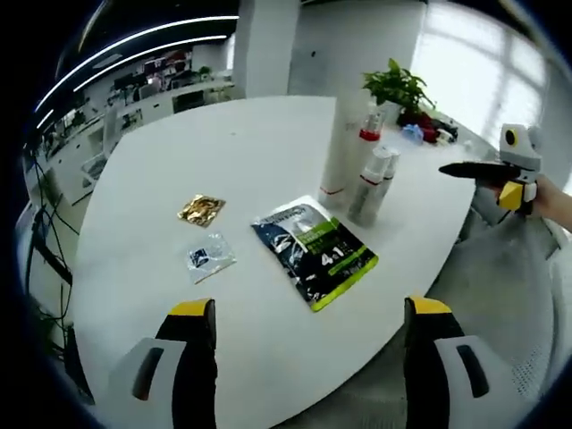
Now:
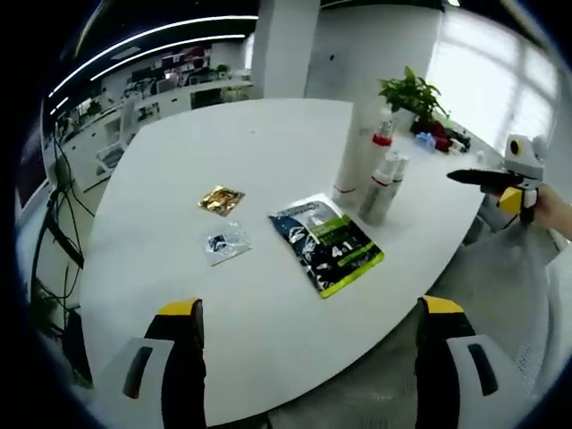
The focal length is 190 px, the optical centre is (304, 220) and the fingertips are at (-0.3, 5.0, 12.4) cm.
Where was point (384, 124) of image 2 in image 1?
[371, 117]
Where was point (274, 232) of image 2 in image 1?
[258, 242]
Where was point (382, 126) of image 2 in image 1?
[368, 120]
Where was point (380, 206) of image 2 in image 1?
[370, 206]
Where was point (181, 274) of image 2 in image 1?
[165, 294]
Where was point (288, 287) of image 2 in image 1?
[277, 302]
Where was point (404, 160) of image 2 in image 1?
[395, 155]
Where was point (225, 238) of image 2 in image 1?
[206, 252]
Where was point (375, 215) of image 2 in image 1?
[366, 216]
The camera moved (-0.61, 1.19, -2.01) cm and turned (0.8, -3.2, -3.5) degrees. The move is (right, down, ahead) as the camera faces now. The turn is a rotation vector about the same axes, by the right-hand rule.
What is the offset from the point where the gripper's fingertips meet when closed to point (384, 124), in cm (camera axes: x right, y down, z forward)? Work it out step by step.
Match in image 1: (371, 117)
Lens distortion: too large to triangulate
Estimated depth ≈ 25.0 cm
Right of the camera ≈ 12.5 cm
Down from the camera ≈ -14.9 cm
Offset = (right, down, depth) − fingertips = (12.5, -14.9, 25.0) − (-0.3, 5.0, 12.4) = (12.8, -19.9, 12.6) cm
Between the fingers? no
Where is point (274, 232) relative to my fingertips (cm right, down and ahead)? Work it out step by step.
Match in image 1: (258, 242)
Lens distortion: small
With the camera's turn undone = (258, 242) rotated by (-0.8, 3.2, 3.5) degrees = (268, 242)
Disparity in y = 242 − 232 = 10 px
Pixels from centre = 242 − 220 = 22 px
Depth = (focal length × move down − pixels from centre × move ahead) ÷ disparity = (190 × 1.19 − 22 × (-2.01)) ÷ 10 = (226.1 − (-44.22)) ÷ 10 = 270.32 ÷ 10 = 27.0 cm
Right of the camera = (x − centre x) × depth ÷ focal length = (274 − 304) × 27.0 ÷ 190 = -4.3 cm
Down from the camera = (y − centre y) × depth ÷ focal length = (232 − 220) × 27.0 ÷ 190 = 1.7 cm
Offset = (right, down, depth) − fingertips = (-4.3, 1.7, 27.0) − (-0.3, 5.0, 12.4) = (-4.0, -3.3, 14.6) cm
Between the fingers? no
